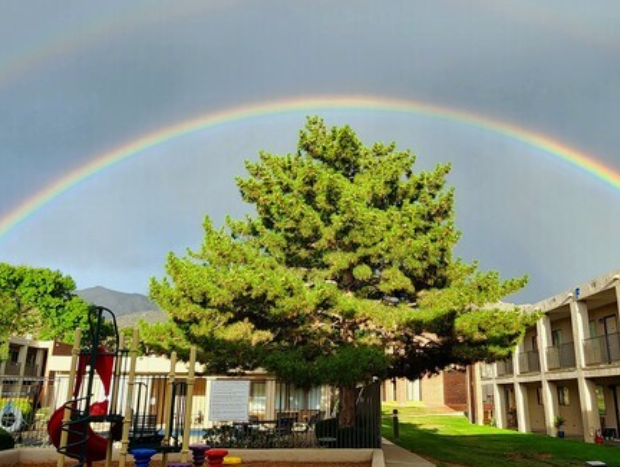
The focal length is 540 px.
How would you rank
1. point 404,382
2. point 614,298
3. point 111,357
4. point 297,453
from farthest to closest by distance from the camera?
1. point 404,382
2. point 614,298
3. point 297,453
4. point 111,357

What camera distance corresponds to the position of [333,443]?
14.5 metres

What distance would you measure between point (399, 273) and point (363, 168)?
4.80 m

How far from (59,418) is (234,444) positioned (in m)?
6.56

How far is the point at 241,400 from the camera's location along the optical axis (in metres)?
13.4

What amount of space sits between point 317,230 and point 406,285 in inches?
117

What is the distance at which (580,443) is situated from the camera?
831 inches

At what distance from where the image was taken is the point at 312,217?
1522 centimetres

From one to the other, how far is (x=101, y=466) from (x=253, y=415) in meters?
20.2

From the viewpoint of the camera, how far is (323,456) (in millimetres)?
11659

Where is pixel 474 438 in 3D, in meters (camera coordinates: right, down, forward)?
(7.32, 9.13, 23.25)

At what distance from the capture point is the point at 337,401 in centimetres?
1664

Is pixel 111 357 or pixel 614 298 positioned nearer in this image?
pixel 111 357

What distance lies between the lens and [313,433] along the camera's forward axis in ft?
55.3

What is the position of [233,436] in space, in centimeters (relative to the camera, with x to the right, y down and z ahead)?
(-220, 590, 1572)

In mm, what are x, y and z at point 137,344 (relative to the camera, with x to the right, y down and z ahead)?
(-2532, 1638, 8092)

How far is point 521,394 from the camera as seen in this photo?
30299 mm

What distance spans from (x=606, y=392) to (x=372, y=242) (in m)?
17.6

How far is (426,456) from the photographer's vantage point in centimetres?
1521

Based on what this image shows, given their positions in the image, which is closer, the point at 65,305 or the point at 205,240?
the point at 205,240

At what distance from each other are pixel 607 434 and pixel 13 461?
23.1 m

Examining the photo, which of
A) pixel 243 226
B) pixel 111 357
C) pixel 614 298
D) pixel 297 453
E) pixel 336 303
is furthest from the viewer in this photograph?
pixel 614 298
